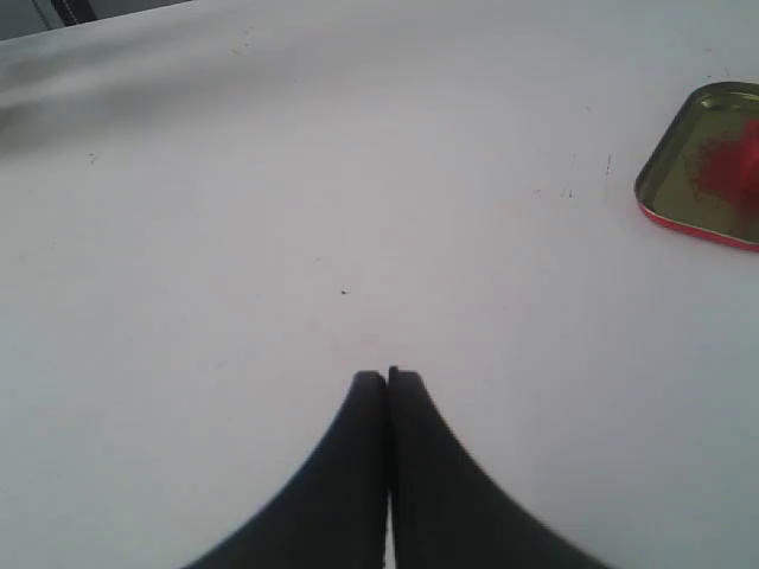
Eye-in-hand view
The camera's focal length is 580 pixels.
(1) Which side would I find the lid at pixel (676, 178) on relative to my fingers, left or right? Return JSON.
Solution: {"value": "right"}
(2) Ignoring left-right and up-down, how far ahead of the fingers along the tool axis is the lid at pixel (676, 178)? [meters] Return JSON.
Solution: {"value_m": 0.224}
